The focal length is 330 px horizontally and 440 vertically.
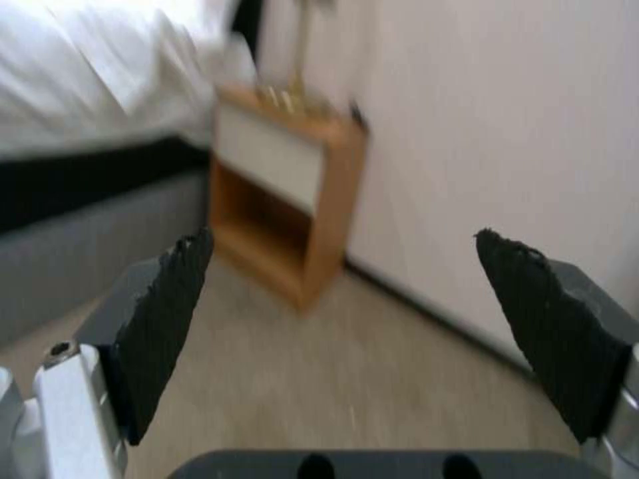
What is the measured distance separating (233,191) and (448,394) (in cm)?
84.4

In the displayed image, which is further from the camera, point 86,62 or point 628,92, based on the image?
point 628,92

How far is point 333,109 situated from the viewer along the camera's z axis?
42.42 inches

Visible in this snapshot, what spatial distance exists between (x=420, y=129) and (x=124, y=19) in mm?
798

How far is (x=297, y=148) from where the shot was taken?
0.850 metres

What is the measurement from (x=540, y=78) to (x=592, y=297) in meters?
0.967

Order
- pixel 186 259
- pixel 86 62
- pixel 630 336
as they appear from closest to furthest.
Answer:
pixel 630 336 → pixel 186 259 → pixel 86 62

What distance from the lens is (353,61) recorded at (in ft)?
3.472

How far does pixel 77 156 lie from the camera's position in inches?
29.29

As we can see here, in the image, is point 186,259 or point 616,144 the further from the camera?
point 616,144

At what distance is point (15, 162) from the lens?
25.39 inches

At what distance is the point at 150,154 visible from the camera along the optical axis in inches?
36.04

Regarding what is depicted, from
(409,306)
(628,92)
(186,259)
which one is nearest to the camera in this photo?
(186,259)

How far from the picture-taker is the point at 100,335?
7.3 cm

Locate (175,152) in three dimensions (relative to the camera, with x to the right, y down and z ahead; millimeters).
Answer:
(-443, -203, 993)

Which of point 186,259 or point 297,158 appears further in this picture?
point 297,158

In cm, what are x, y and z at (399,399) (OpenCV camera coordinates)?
(22.0, 32.7, 88.6)

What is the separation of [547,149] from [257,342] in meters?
0.888

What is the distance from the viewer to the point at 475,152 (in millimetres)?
953

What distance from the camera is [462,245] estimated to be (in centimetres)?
103.6

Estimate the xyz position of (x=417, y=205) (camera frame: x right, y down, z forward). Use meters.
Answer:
(0.325, -0.086, 1.075)

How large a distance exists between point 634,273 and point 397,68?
29.94 inches

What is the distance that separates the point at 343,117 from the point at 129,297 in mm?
1031
